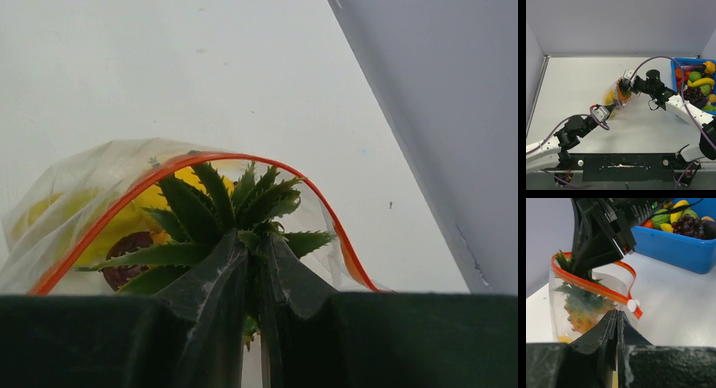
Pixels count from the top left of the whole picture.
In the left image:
The estimated depth of the spot at pixel 312,82 from the camera is 527 millimetres.
The spot at pixel 233,102 lies at roughly 455 millimetres from the camera.
Between the spot at pixel 382,23 and the spot at pixel 384,182, the nearer to the camera turns out to be the spot at pixel 384,182.
The straight-line distance between the spot at pixel 233,102 and the spot at pixel 352,231 is 221 millimetres.
